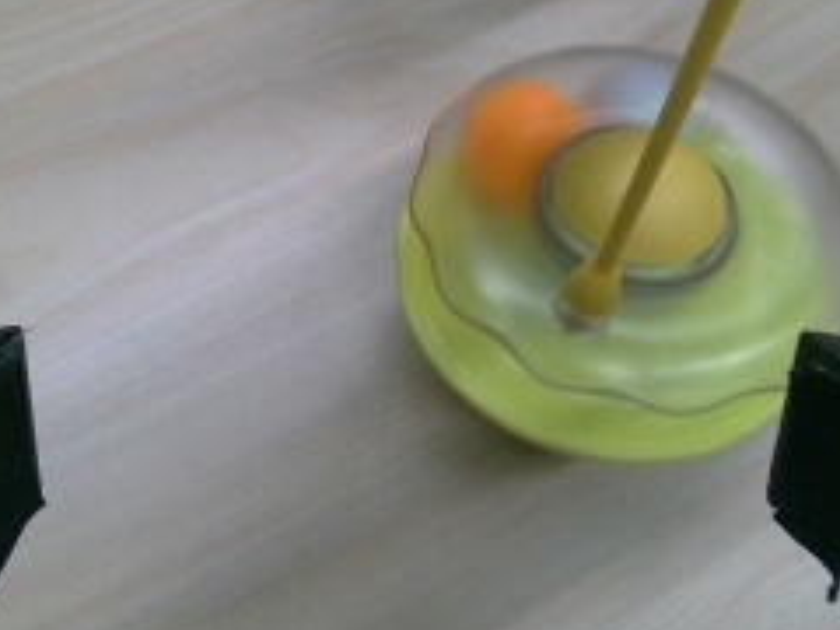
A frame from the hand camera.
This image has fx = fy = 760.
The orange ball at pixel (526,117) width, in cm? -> 2
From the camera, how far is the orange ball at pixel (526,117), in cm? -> 15
